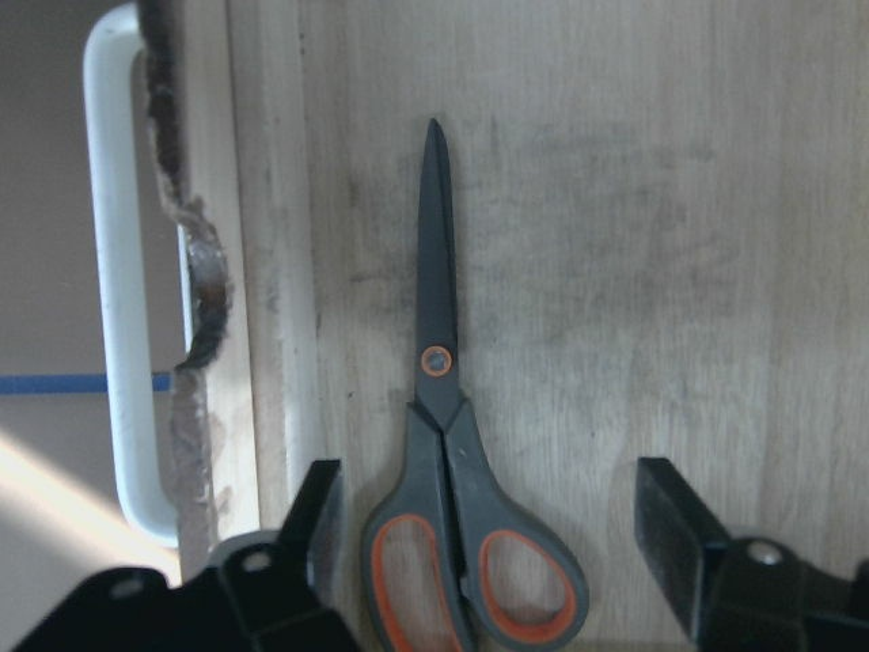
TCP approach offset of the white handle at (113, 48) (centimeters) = 4.6
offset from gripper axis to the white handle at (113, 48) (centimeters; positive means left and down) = +10.9, -11.1
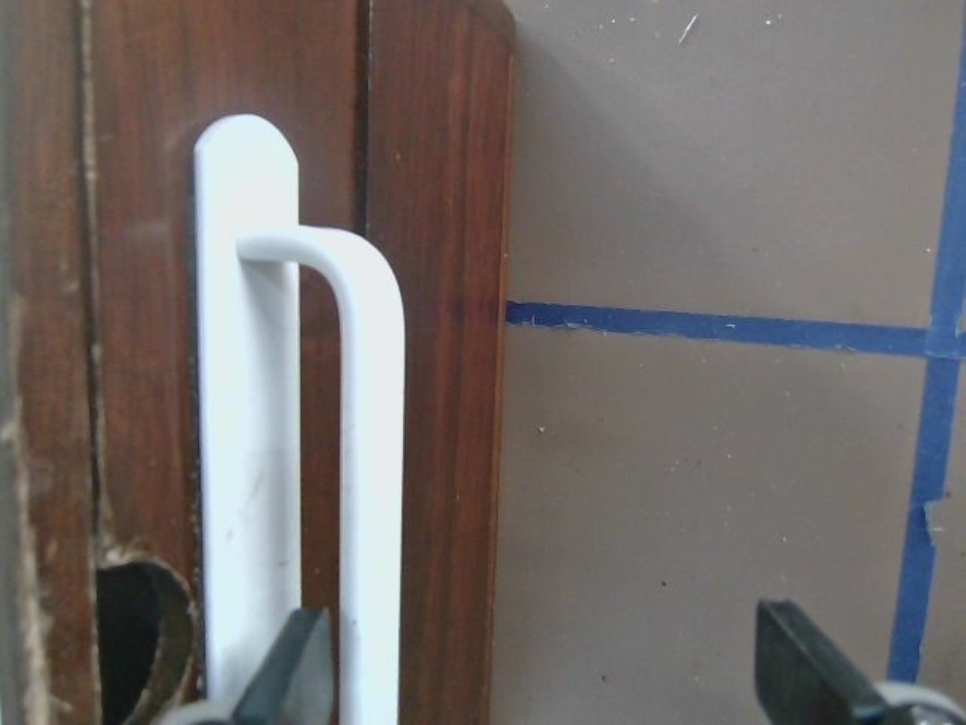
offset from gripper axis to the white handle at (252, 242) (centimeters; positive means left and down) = +5.7, -8.4
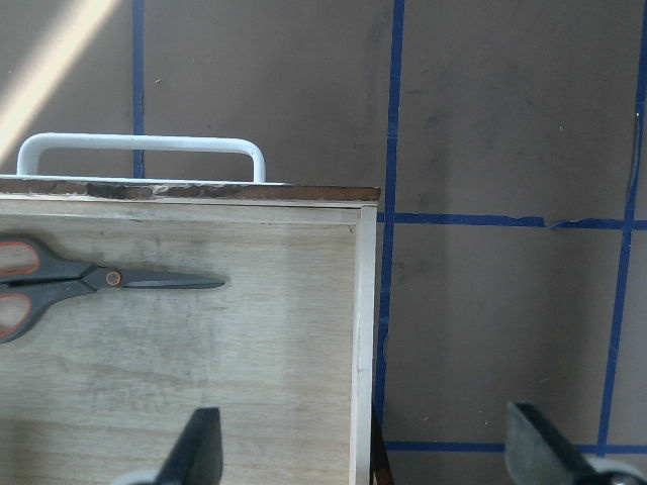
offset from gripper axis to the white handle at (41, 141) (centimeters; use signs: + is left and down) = +20.2, -11.0
